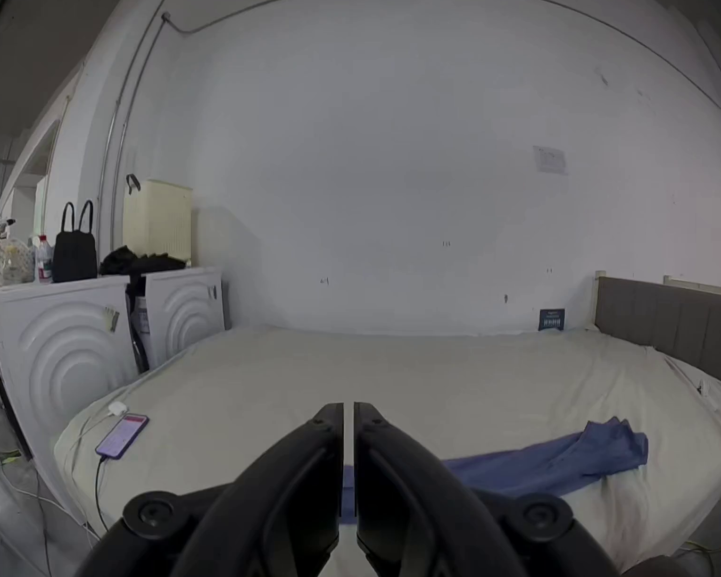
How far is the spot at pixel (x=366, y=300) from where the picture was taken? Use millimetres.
1420 mm
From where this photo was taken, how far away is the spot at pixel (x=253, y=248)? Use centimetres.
149 cm
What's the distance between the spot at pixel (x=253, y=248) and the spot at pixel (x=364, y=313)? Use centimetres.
75 cm
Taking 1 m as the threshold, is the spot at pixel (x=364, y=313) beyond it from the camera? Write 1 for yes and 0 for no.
1
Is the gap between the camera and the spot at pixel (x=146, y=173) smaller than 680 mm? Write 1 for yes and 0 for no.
0
